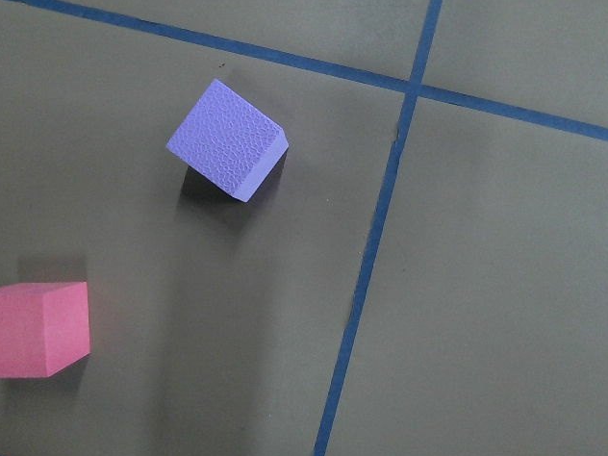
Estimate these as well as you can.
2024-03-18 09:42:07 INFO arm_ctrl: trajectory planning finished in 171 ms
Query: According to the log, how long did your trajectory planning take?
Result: 171 ms
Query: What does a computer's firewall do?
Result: It filters network traffic to block unwanted connections.
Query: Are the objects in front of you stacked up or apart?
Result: Apart, not stacked
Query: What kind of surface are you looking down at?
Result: A grey surface with blue lines
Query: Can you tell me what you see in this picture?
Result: I see a purple block and a pink block lying apart on a grey surface crossed by blue lines.
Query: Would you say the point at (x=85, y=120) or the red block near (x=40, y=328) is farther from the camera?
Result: The point at (x=85, y=120).
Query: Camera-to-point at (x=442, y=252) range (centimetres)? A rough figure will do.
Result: 36 cm.
